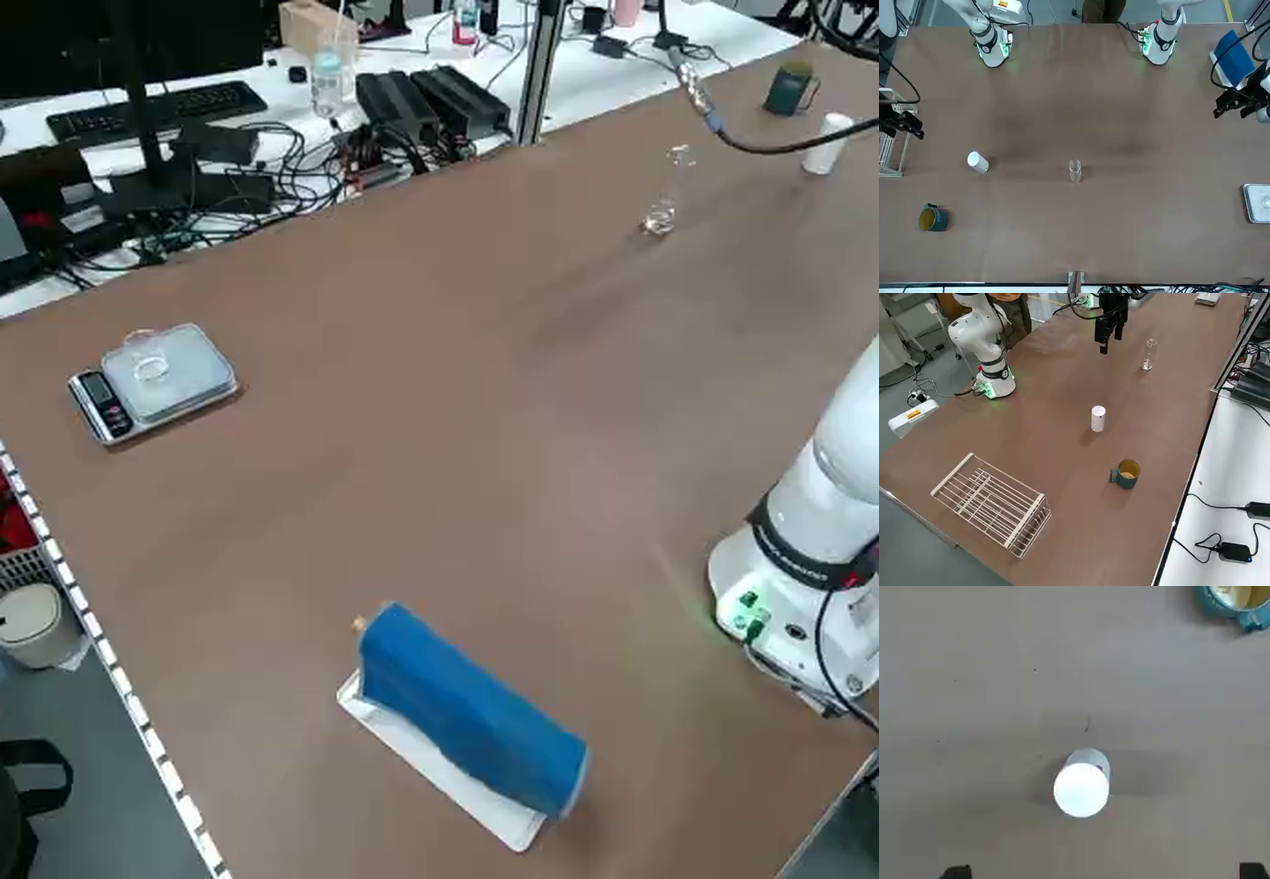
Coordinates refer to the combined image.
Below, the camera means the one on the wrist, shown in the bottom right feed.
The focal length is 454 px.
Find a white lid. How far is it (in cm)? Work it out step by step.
Location: (1082, 786)
Opposite edges: (1054, 790), (1108, 790)
Size in the image = 1108 − 1054 = 54 px
Actual size ≈ 5.6 cm
Depth = focal length × actual size ÷ size in the image = 454 × 5.6 ÷ 54 = 47.1 cm
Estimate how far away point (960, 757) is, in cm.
57.5
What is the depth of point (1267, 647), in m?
0.578
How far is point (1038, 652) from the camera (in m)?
0.570
